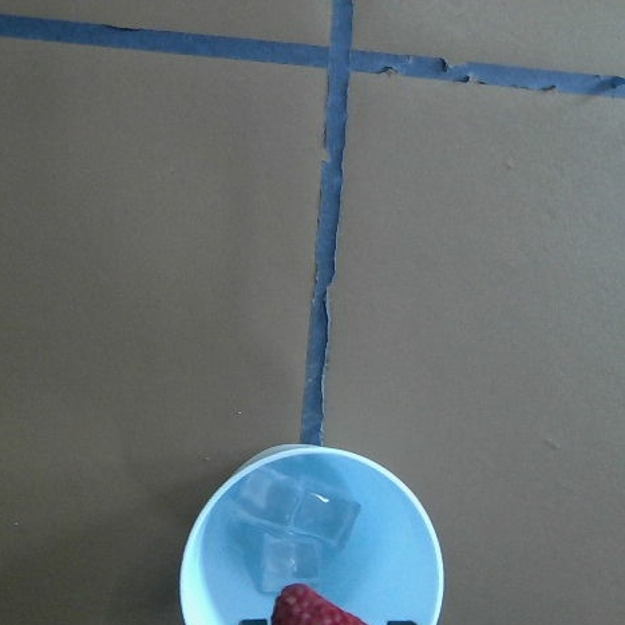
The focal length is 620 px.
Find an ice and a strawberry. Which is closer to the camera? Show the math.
Ice: at (291, 556), depth ≈ 26.0 cm
Strawberry: at (305, 616), depth ≈ 14.7 cm
Compare the depths: 14.7 < 26.0
Answer: strawberry
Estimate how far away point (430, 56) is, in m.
0.279
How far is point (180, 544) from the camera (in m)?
0.261
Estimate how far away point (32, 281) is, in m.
0.262
